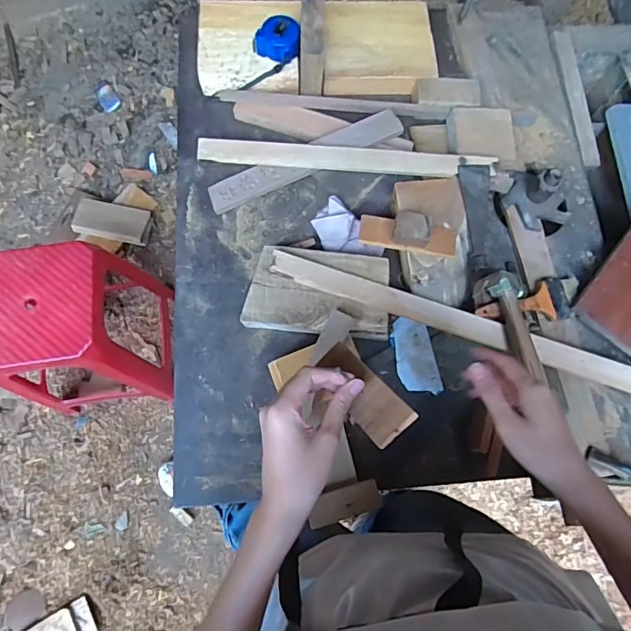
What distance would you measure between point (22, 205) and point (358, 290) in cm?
145.8

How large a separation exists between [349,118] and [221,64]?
221 millimetres

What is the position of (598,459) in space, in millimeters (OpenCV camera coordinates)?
(374, 190, 612)

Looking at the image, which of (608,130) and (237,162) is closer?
(237,162)

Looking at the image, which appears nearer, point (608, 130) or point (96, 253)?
point (608, 130)

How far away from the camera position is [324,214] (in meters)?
0.700

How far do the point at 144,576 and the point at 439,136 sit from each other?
4.178 feet

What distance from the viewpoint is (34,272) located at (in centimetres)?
98.8

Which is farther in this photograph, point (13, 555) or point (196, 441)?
point (13, 555)

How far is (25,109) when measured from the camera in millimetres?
1698

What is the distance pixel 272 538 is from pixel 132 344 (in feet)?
3.813

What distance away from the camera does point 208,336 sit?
64.6cm

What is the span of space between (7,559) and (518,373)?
1.425 metres

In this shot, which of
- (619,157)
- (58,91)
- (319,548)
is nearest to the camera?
(319,548)

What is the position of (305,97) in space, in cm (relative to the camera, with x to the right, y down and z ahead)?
(-1.6, -34.2, 72.5)

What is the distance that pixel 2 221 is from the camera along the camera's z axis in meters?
1.557

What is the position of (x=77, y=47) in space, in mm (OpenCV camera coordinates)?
(-901, -1017, 1752)

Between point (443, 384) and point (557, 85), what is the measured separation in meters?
0.569

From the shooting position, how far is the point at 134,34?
175.9 centimetres

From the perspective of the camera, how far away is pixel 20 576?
1226mm

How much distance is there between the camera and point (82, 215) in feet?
4.726

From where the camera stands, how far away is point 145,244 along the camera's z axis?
4.858 ft

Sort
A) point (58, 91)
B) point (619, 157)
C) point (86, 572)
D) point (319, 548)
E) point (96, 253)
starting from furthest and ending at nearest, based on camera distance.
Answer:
point (58, 91)
point (86, 572)
point (96, 253)
point (619, 157)
point (319, 548)
